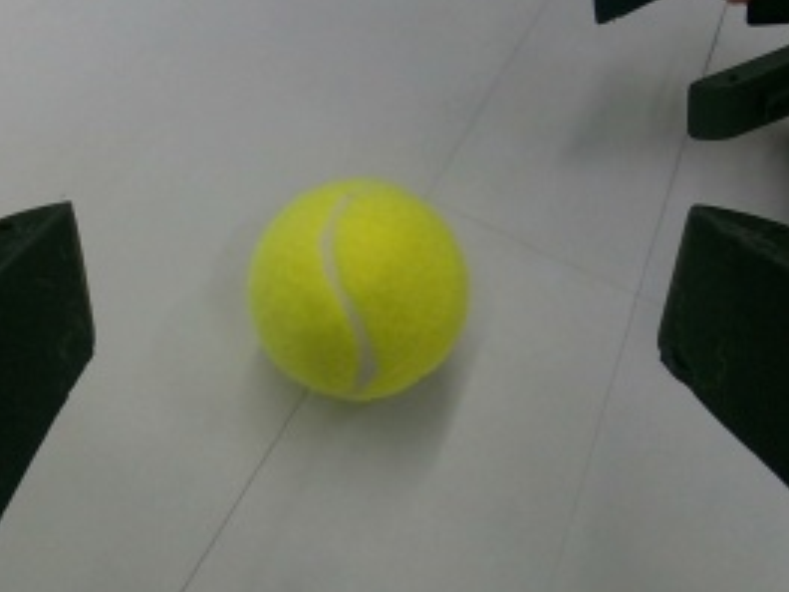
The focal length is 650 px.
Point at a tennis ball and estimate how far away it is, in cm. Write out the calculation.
Location: (360, 267)
Edges: (357, 180), (357, 399)
Size in pixels = 399 - 180 = 219 px
Physical size ≈ 6.2 cm
Distance = focal length × physical size / size in pixels = 650 × 6.2 / 219 = 18.4 cm
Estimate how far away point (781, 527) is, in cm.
20.3
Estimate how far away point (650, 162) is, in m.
0.299
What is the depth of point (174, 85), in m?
0.298
